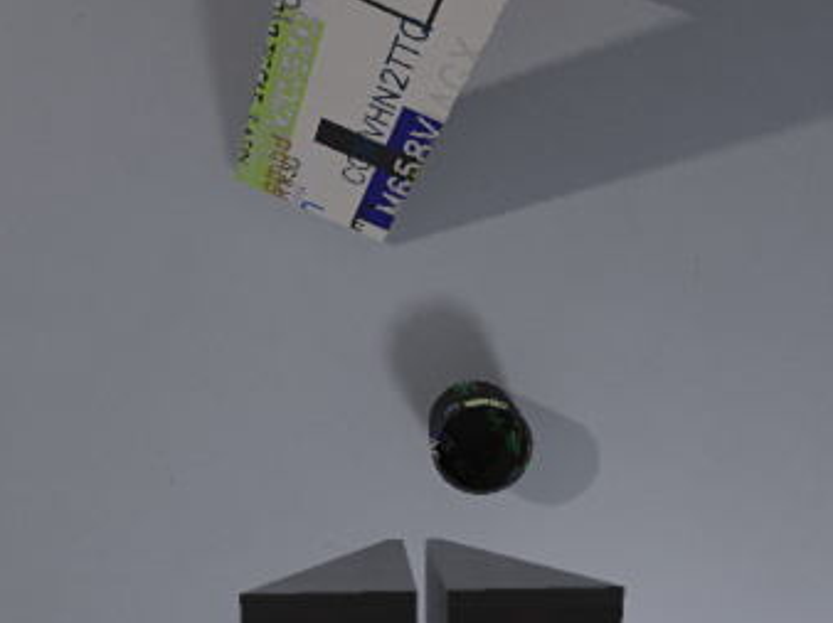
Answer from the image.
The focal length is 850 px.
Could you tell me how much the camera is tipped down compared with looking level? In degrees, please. 78
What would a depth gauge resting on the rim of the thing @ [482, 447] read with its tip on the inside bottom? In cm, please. 3
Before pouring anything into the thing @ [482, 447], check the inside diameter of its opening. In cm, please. 4
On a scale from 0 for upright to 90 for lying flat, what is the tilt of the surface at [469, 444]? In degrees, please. 90
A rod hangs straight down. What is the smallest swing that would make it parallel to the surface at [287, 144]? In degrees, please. 45
